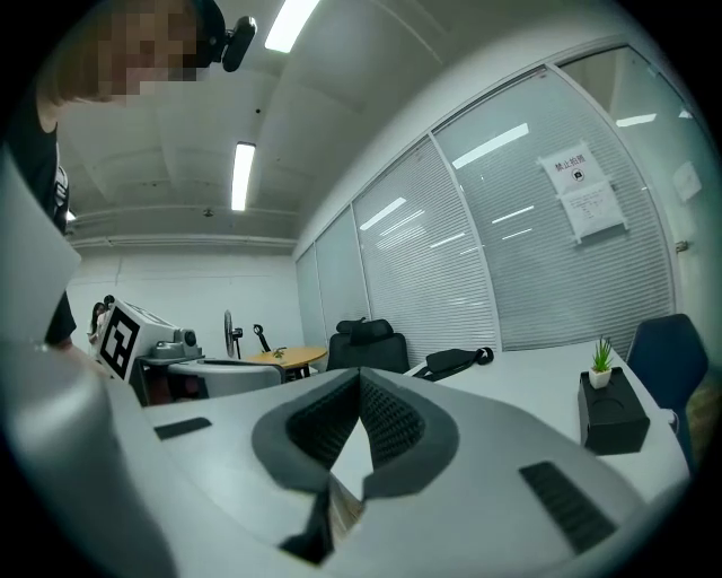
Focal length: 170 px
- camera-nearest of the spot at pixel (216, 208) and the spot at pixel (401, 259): The spot at pixel (401, 259)
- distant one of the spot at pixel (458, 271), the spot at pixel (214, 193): The spot at pixel (214, 193)
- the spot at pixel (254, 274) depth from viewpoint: 304 cm
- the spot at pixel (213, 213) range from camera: 201 cm
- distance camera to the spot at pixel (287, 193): 292 cm
